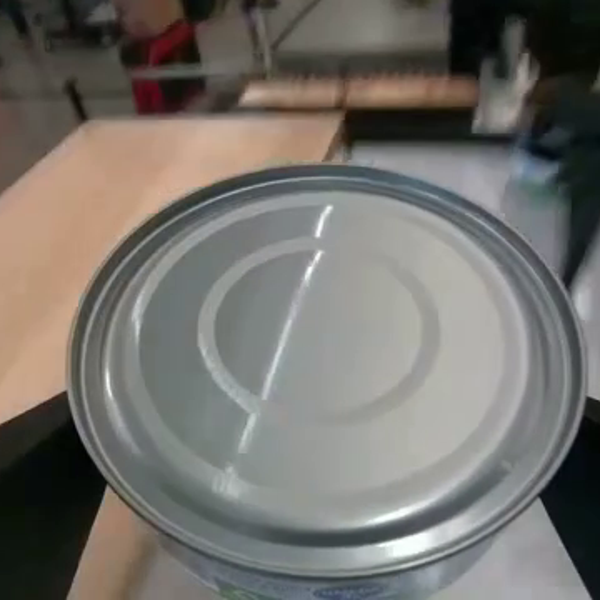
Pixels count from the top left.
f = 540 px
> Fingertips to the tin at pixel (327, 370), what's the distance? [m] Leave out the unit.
0.024
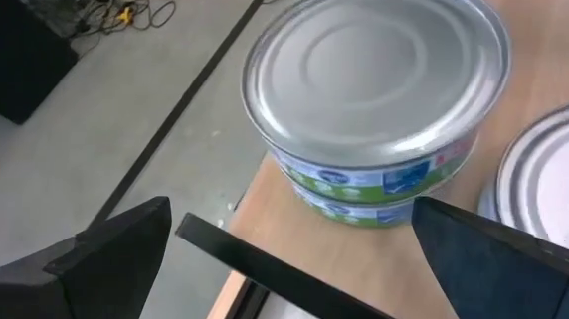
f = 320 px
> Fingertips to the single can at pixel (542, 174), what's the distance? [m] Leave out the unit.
0.085
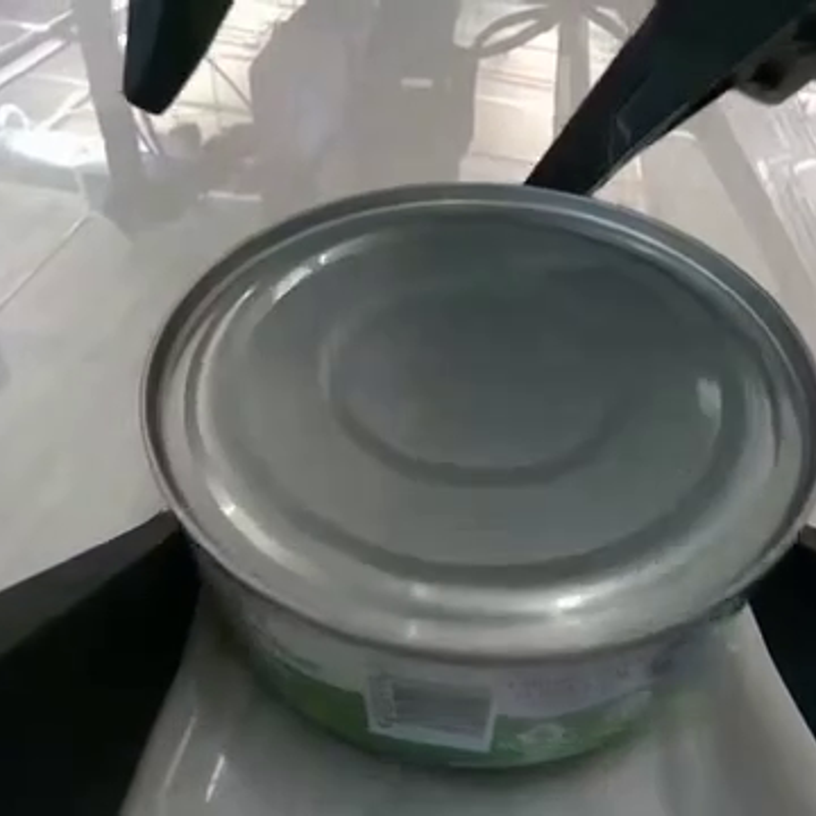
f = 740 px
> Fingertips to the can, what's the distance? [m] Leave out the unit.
0.027
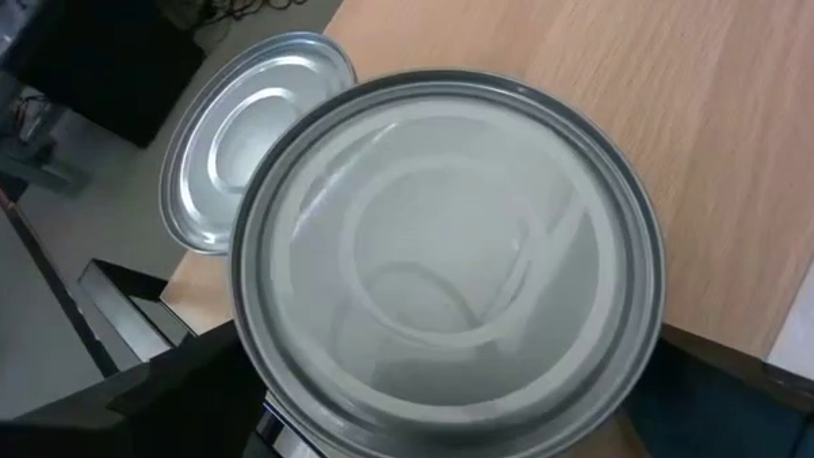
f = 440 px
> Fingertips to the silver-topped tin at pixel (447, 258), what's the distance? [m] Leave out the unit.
0.030
